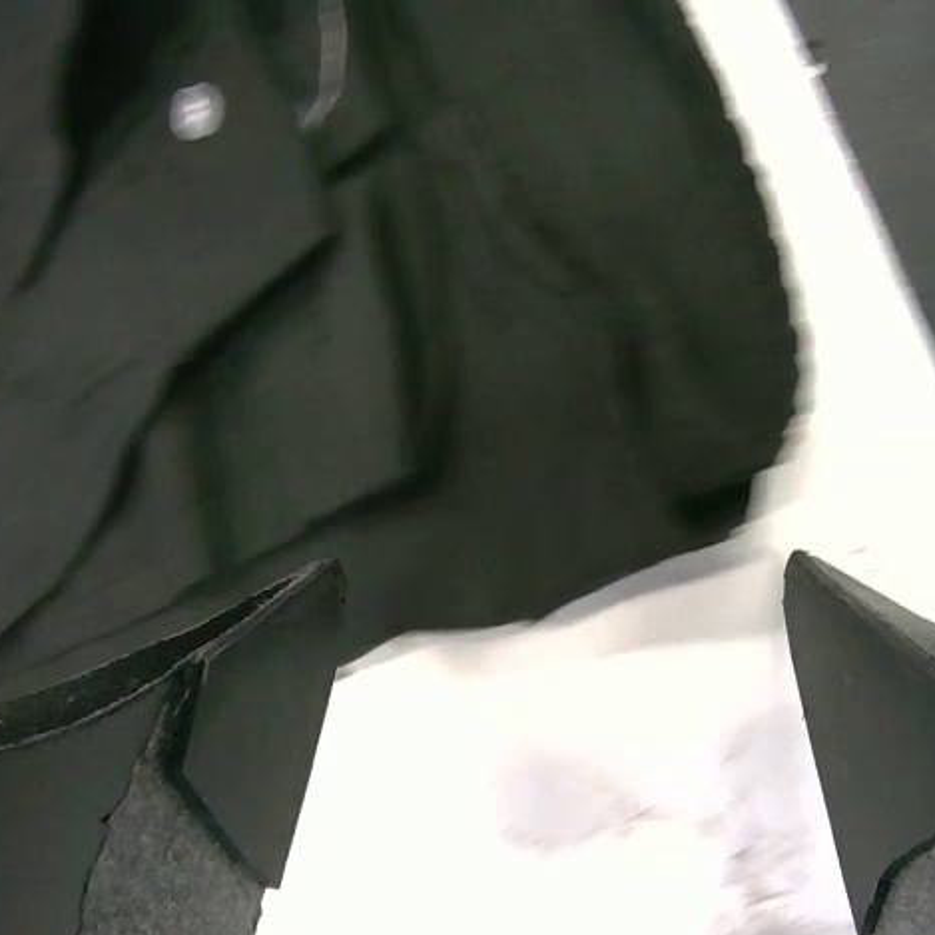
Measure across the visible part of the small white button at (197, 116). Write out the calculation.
Physical span ≈ 1.2 cm
Endpoints: (197, 84), (197, 138)
Span in pixels = 138 − 84 = 54 px
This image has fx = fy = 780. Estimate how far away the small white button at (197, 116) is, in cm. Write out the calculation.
Distance = focal length × physical span / span in pixels = 780 × 1.2 / 54 = 17.3 cm
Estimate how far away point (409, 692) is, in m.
0.20
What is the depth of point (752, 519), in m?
0.15
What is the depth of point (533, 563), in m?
0.17
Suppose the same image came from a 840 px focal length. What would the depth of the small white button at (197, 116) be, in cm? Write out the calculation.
Distance = focal length × physical span / span in pixels = 840 × 1.2 / 54 = 18.7 cm
